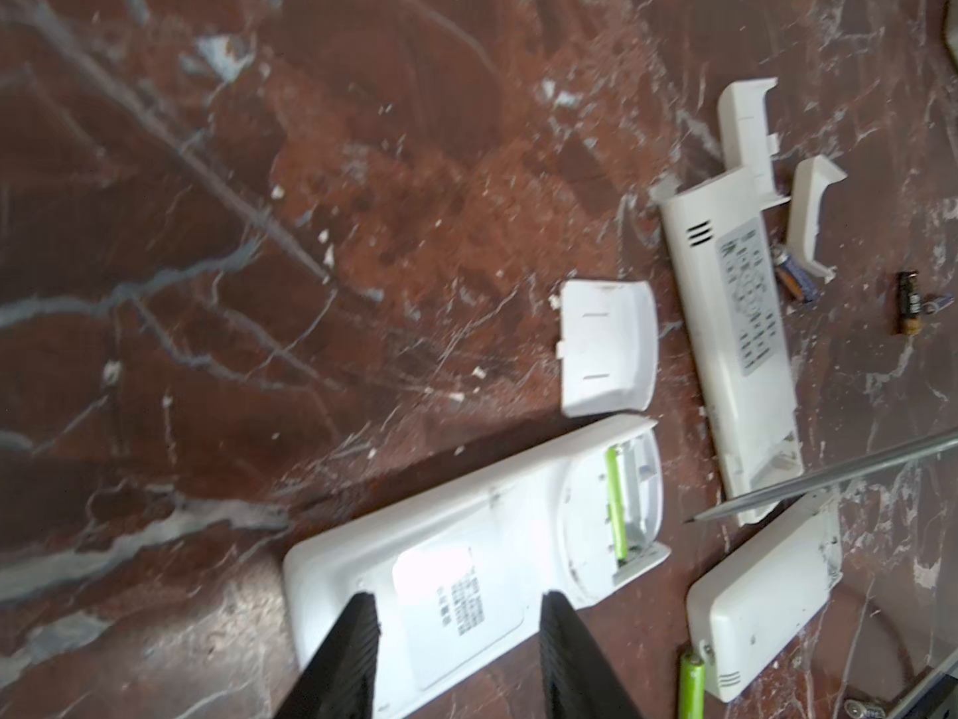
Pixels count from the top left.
**Question:** How far must the fingertips go to be at the green battery @ <689, 662>?
**Answer:** 180 mm

